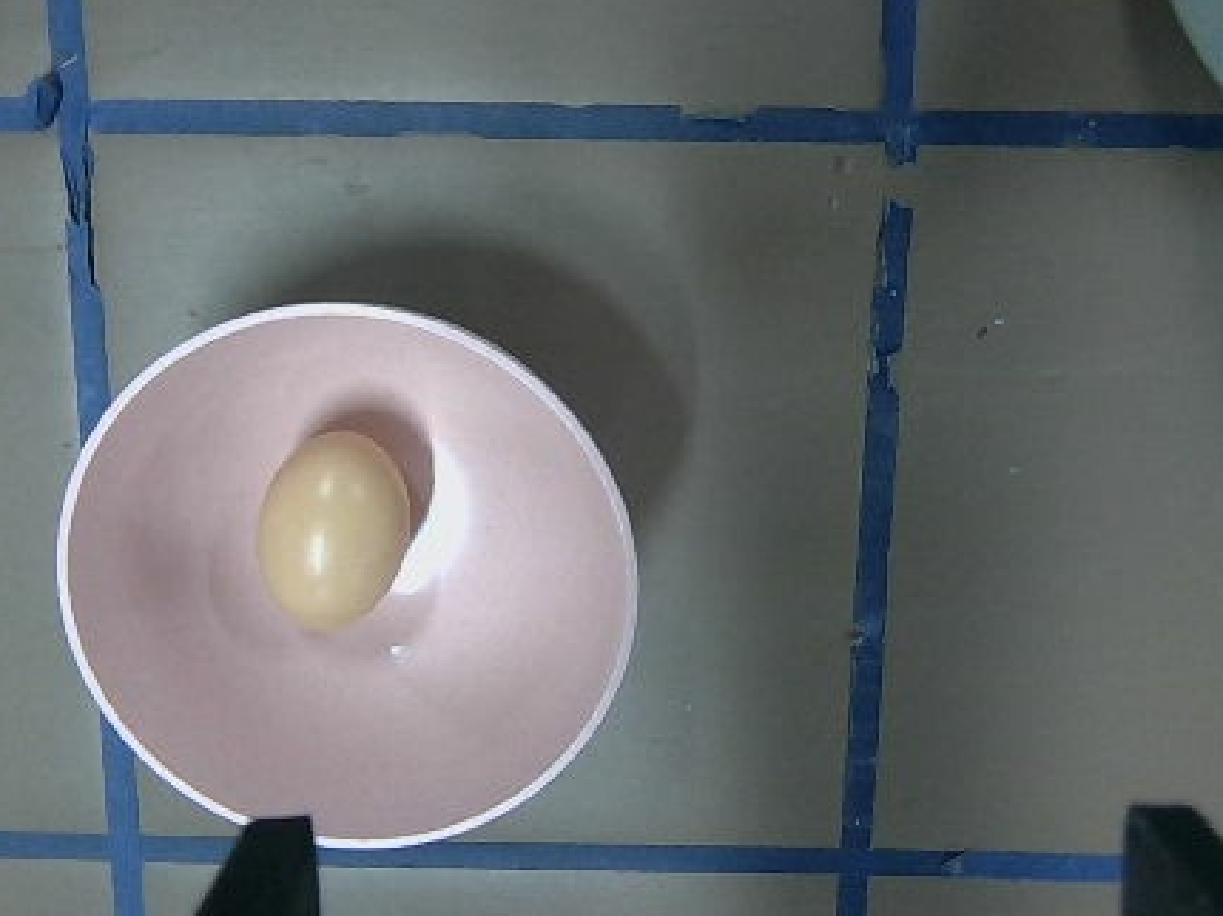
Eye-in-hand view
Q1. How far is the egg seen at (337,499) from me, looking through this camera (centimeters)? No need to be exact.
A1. 37 centimeters.

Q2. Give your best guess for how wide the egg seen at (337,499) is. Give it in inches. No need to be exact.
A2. 2 inches.

